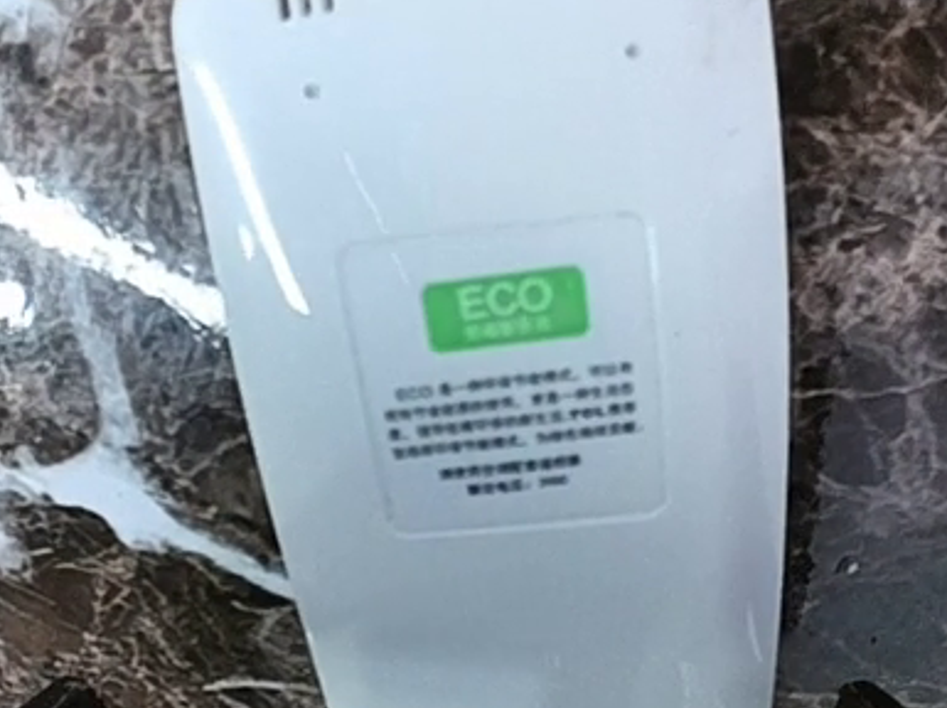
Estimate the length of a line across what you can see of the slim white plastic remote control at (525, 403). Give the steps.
Physical size ≈ 5.3 cm
Edge pixels: (251, 427), (788, 382)
Size in the image = √((788 - 251)² + (427 - 382)²) = 539 px
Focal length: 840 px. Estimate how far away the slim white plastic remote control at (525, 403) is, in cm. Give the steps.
Depth = focal length · physical size / size in the image = 840 · 5.3 / 539 = 8.3 cm
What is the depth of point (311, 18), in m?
0.07
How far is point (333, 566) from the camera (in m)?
0.09
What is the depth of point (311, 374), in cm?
8.0
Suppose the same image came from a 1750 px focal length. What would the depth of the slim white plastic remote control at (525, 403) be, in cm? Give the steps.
Depth = focal length · physical size / size in the image = 1750 · 5.3 / 539 = 17.2 cm
